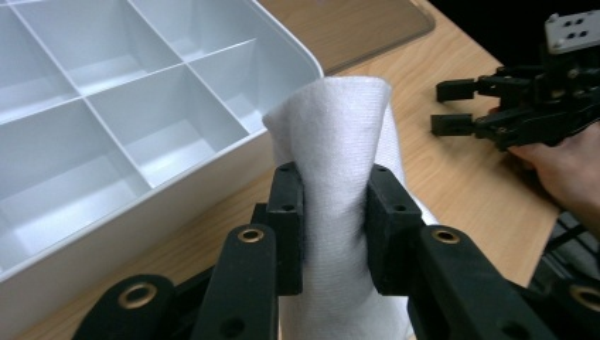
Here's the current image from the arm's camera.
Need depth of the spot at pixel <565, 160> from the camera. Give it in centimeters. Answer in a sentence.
The z-distance from the camera to the spot at pixel <565, 160> is 33.0 cm.

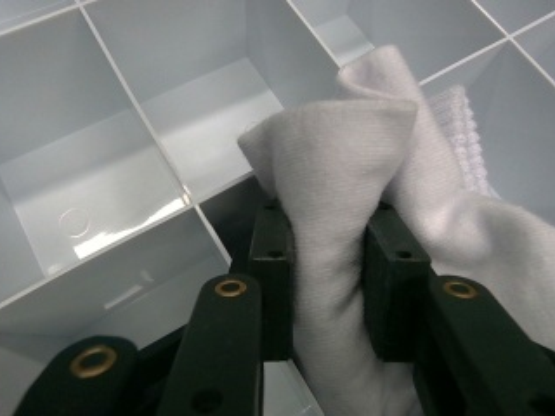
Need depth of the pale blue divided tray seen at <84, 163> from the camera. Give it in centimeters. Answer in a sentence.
The z-distance from the camera to the pale blue divided tray seen at <84, 163> is 25.0 cm.

